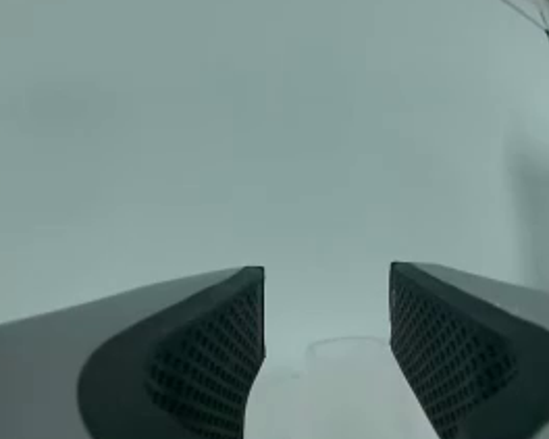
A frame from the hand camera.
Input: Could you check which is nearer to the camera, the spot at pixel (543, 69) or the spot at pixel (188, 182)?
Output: spot at pixel (188, 182)
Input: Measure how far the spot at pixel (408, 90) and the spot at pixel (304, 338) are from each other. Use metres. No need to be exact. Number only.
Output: 0.53
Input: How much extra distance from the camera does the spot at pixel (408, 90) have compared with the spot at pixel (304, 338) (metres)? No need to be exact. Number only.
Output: 0.10
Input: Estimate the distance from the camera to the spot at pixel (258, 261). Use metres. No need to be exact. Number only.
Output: 0.48
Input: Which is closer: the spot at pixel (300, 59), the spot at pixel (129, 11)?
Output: spot at pixel (129, 11)
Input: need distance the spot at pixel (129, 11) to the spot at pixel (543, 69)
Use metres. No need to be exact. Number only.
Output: 1.42
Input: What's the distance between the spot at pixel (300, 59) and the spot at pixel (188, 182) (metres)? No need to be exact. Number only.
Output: 0.30
